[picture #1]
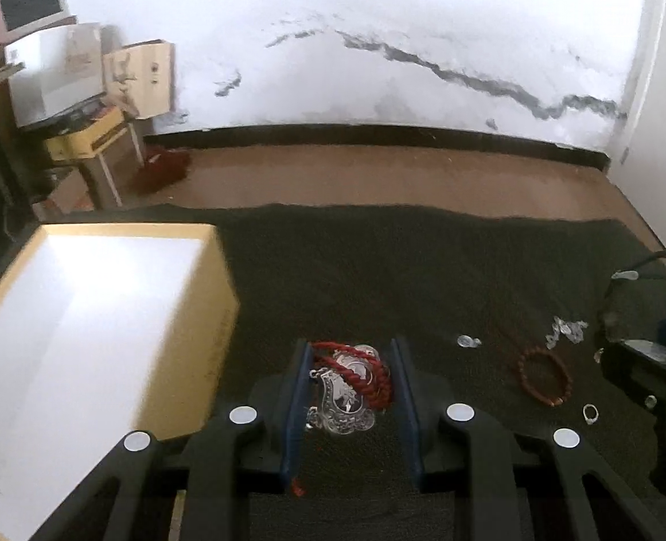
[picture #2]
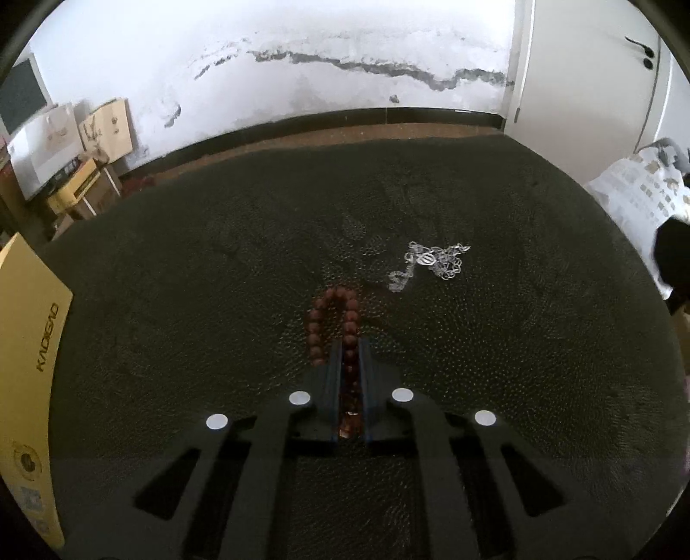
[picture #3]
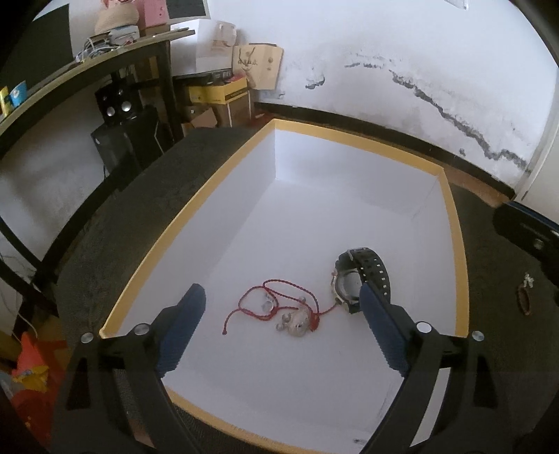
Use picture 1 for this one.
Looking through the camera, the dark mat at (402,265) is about 0.403 metres away.
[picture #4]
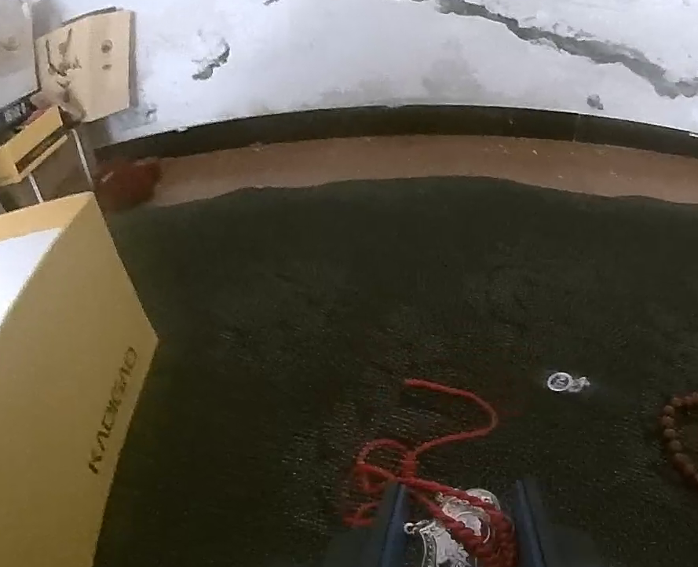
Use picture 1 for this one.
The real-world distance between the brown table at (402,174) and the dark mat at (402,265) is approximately 1.074 metres.
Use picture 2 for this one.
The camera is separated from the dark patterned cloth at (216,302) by 0.168 metres.
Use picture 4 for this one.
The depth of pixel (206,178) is 1.431 metres.
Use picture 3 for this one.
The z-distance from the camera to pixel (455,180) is 1.126 metres.
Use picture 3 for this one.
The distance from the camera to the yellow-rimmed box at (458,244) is 0.148 metres.
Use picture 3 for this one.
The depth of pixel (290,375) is 0.170 metres.
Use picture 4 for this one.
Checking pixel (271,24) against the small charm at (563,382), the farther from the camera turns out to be pixel (271,24).
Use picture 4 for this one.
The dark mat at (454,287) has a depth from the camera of 0.294 metres.
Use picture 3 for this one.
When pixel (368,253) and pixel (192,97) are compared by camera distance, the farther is pixel (192,97).
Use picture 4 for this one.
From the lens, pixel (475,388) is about 0.234 metres away.
